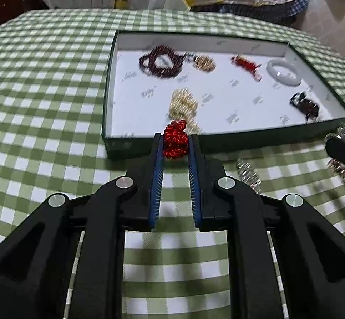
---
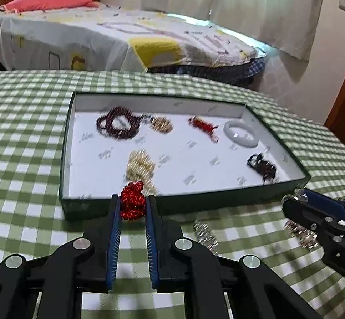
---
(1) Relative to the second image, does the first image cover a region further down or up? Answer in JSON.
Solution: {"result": "down"}
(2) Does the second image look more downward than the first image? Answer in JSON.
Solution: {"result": "no"}
